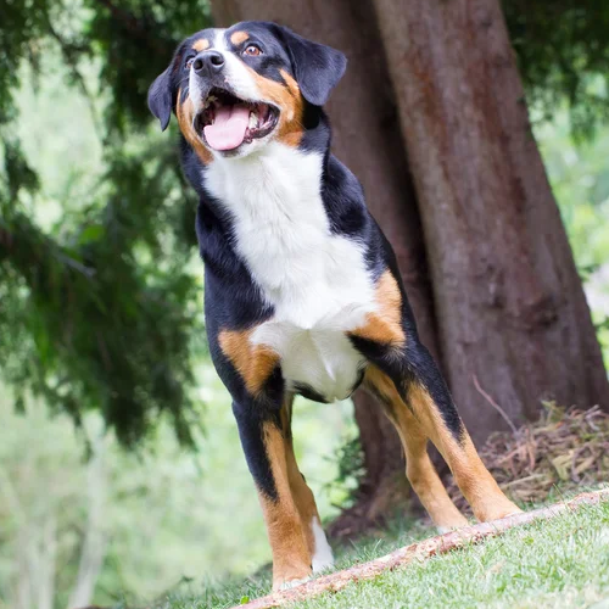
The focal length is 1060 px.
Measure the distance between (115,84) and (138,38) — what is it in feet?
1.16

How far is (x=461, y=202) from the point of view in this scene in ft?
18.2

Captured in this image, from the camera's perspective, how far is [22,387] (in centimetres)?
795

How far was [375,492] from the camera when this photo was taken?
6.18m

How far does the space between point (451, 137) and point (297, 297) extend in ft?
5.83

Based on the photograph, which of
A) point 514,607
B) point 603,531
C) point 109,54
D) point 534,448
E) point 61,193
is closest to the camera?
point 514,607

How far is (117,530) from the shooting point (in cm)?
2155

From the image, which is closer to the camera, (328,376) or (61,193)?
(328,376)

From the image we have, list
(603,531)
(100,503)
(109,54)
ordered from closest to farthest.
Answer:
(603,531), (109,54), (100,503)

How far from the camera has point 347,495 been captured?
644 centimetres

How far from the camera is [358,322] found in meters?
4.23

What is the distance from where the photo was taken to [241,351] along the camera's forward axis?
4.23 m

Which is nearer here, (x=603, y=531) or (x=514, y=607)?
(x=514, y=607)

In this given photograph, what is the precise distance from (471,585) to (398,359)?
4.72 feet

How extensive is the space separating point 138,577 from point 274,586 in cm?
1869

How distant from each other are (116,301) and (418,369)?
3410 millimetres

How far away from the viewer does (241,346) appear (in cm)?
423

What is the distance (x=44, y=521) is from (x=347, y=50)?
17.3 meters

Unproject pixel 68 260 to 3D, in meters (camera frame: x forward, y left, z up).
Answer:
(6.86, 1.52, 0.29)

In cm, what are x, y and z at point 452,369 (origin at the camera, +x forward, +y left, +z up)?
(574, -80, -35)

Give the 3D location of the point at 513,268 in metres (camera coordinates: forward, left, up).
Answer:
(5.56, -1.09, 0.19)

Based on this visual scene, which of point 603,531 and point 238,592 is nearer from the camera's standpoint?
point 603,531

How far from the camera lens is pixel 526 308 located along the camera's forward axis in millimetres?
5556
